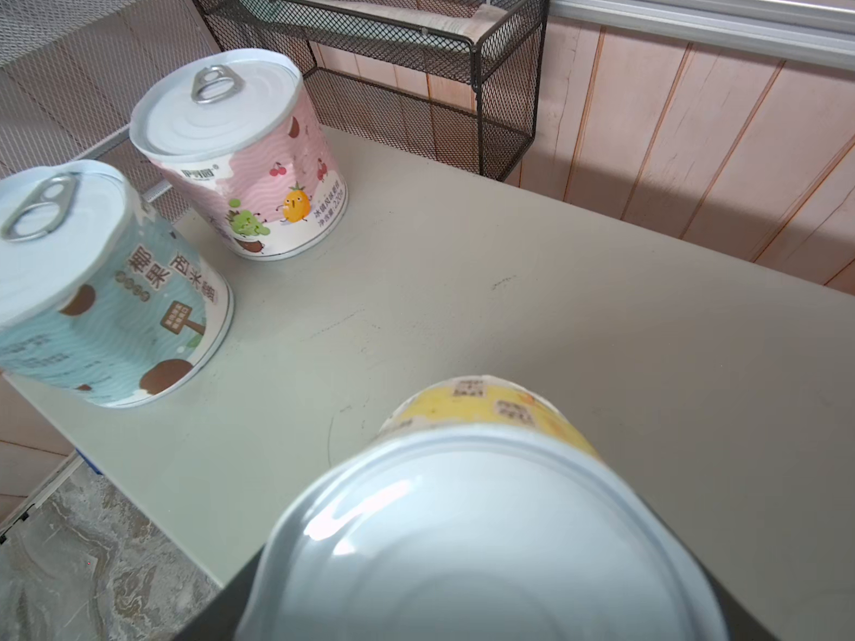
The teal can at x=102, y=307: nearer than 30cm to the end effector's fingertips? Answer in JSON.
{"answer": true}

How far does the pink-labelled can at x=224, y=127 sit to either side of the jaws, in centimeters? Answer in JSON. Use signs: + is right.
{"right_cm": -9.7}

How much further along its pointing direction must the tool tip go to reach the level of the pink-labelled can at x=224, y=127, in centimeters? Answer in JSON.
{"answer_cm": 10.7}

